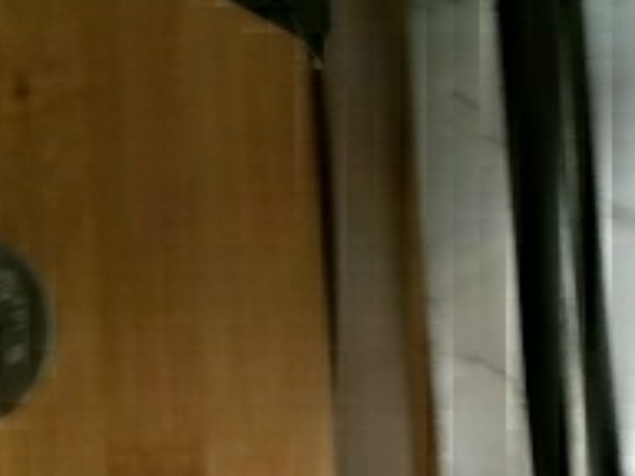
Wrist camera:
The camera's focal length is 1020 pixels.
[request] Which object lies further away from the lens, the surface at 4,335 or the surface at 458,54? Answer in a sentence.
[reply] The surface at 458,54 is the farther one.
[request] Is the surface at 365,269 nearer the camera than the surface at 206,375, or is it the reverse? Answer in a sentence.
[reply] That's the surface at 206,375.
[request] How far away does the surface at 431,262 sit from the point where this was shot? Answer in a sentence.
[reply] The surface at 431,262 sits about 32.8 centimeters away.
[request] I'm trying to tell which is farther from the camera, the surface at 441,242 or the surface at 553,213. Answer in a sentence.
[reply] The surface at 441,242 is farther.
[request] Can you estimate how far the surface at 553,213 is from the surface at 206,375? Tell me briefly.
[reply] Around 8.8 centimeters, point to point.
[request] How far from the surface at 431,262 is the surface at 441,242? Tell me briefly.
[reply] About 0.7 centimeters apart.
